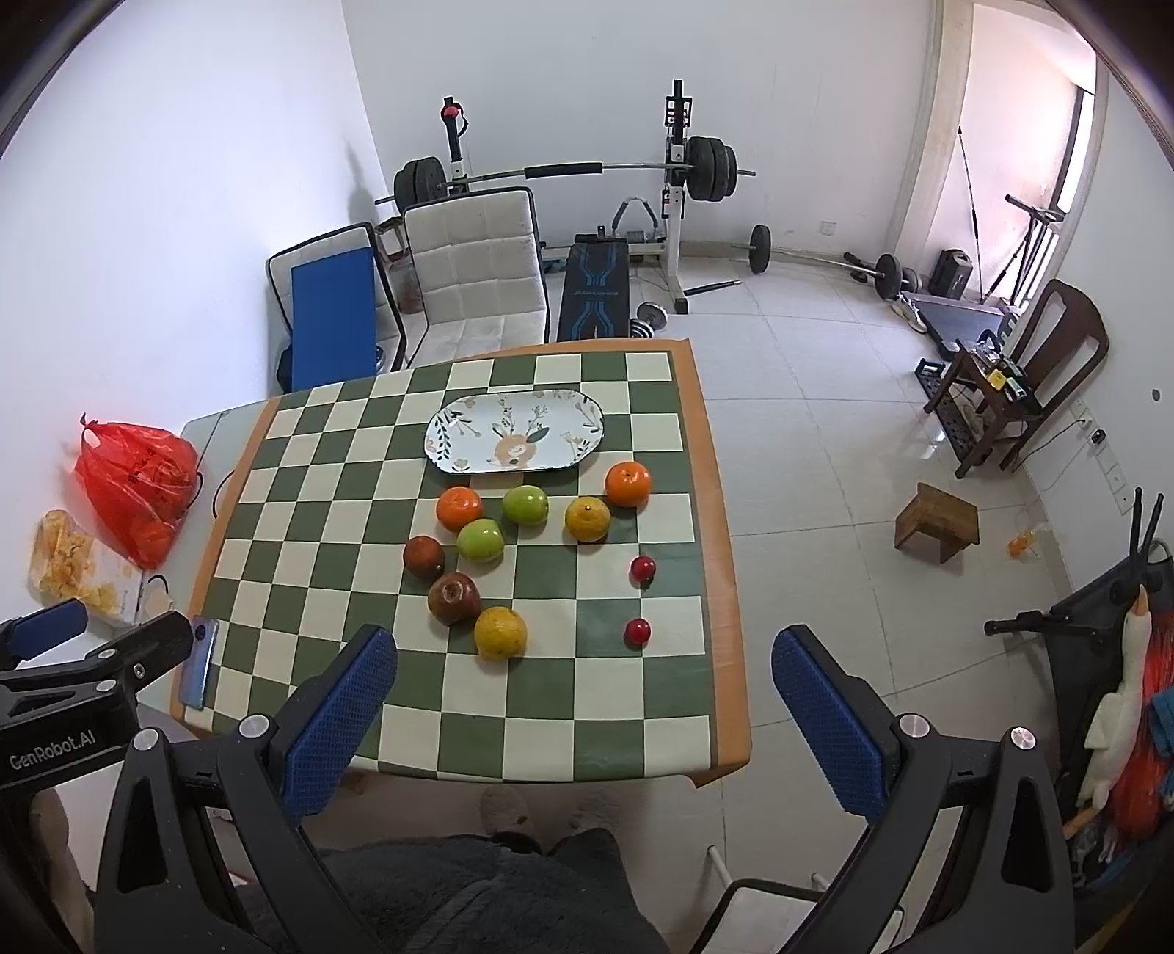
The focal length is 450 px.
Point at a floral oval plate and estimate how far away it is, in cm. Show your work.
Location: (511, 428)
Endpoints: (425, 436), (602, 426)
Size in the image = √((602 - 425)² + (436 - 426)²) = 177 px
Physical size ≈ 28.0 cm
Distance from the camera = focal length · physical size / size in the image = 450 · 28.0 / 177 = 71.2 cm
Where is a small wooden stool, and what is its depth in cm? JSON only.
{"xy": [939, 514], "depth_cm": 114.8}
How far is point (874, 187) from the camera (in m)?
1.790
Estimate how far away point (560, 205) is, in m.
2.054
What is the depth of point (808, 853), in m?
0.829
